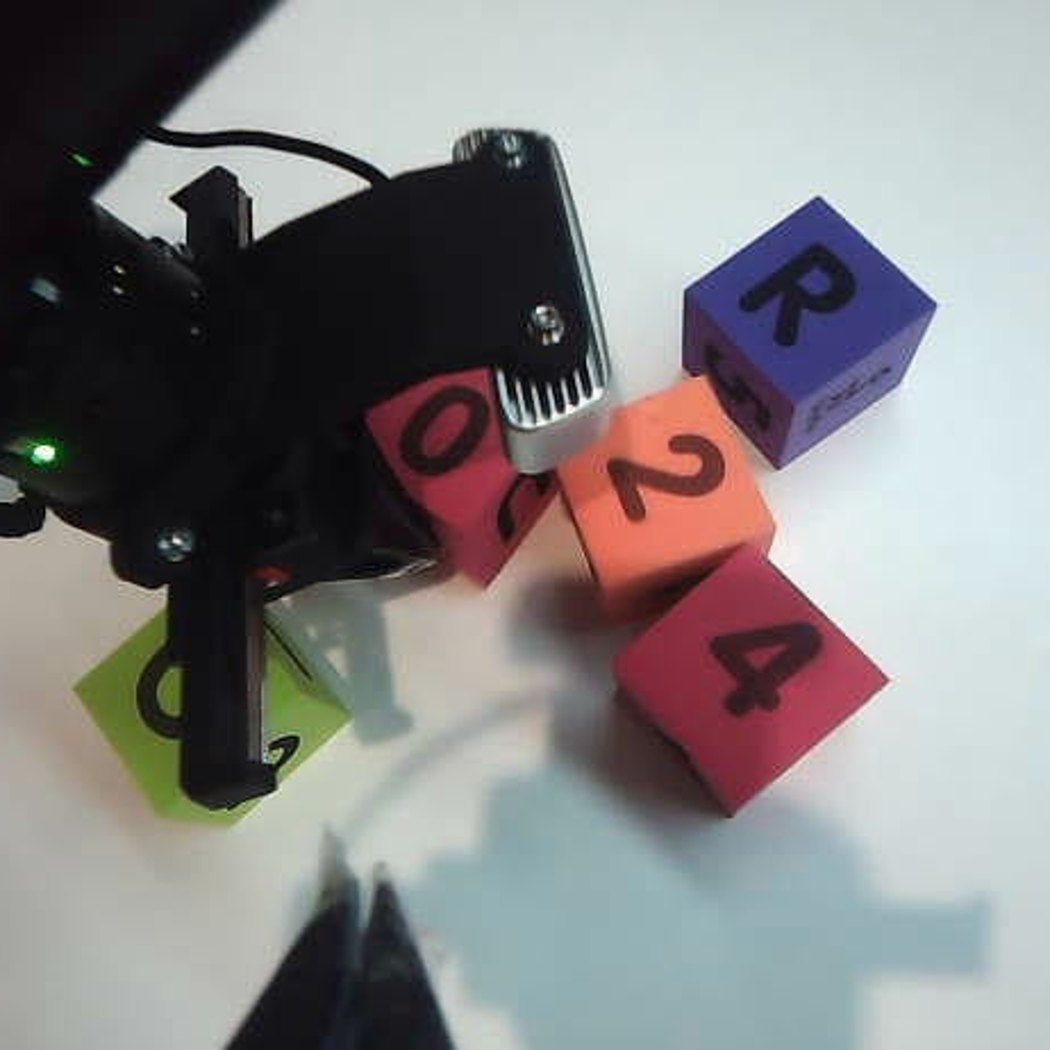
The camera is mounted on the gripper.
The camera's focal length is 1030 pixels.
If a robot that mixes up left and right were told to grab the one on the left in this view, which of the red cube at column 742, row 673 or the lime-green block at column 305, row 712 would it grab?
the red cube
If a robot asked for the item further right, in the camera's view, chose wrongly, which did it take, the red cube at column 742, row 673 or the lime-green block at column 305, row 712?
the lime-green block
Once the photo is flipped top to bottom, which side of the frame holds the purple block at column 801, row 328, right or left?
right
